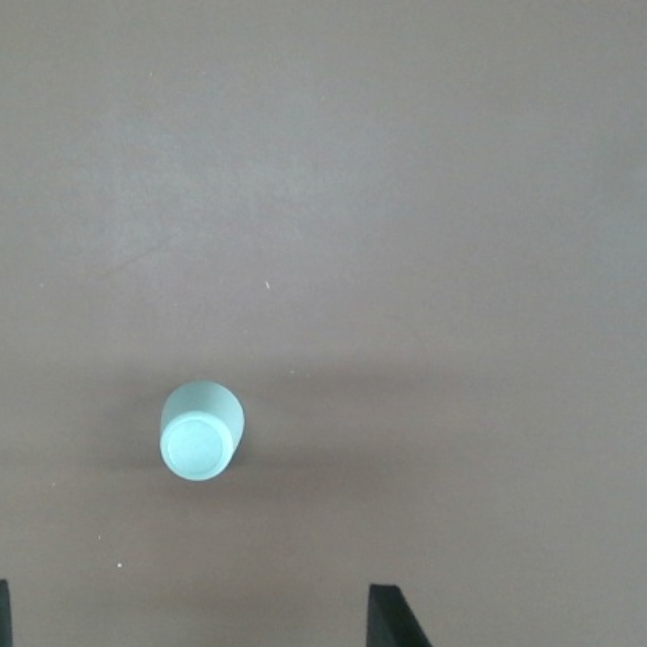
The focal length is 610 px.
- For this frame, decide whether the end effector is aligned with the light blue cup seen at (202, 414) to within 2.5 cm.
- yes
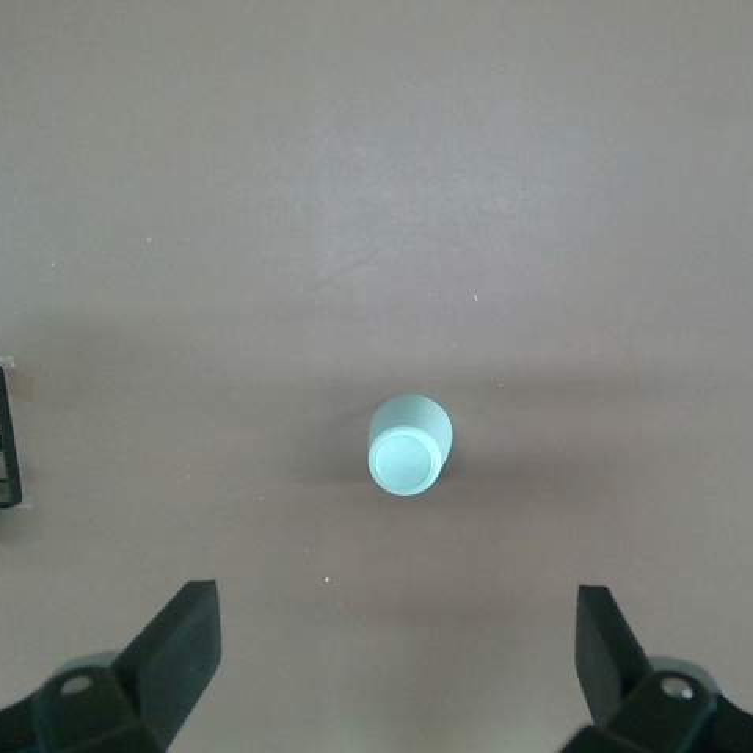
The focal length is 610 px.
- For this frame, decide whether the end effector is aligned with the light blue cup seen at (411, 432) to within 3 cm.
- yes
